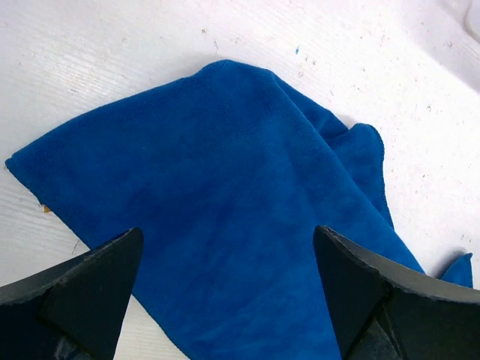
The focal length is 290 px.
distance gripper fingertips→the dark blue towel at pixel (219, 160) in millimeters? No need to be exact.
Looks like 85mm.
